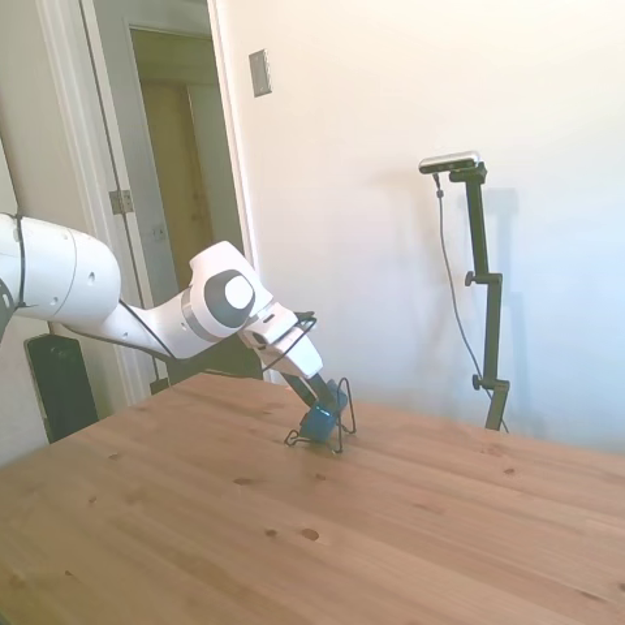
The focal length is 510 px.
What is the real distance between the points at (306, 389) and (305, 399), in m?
0.02
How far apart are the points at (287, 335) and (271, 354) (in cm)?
9.5
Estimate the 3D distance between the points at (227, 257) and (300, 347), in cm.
18.4
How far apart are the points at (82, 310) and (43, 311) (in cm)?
4.1
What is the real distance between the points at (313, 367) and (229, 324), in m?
0.15
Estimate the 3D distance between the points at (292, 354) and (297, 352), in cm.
0.9
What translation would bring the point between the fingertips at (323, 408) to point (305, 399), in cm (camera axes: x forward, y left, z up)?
3.1, 3.1, 1.1
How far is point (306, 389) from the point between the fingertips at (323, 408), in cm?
5.1
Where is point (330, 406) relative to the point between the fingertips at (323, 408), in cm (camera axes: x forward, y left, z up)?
-5.1, -0.7, 1.2
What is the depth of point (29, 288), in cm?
51.9
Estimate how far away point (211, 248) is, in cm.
80.7
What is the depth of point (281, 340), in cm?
79.6
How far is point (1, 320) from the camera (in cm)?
45.4
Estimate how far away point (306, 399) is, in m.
0.94
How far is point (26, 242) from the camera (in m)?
0.51
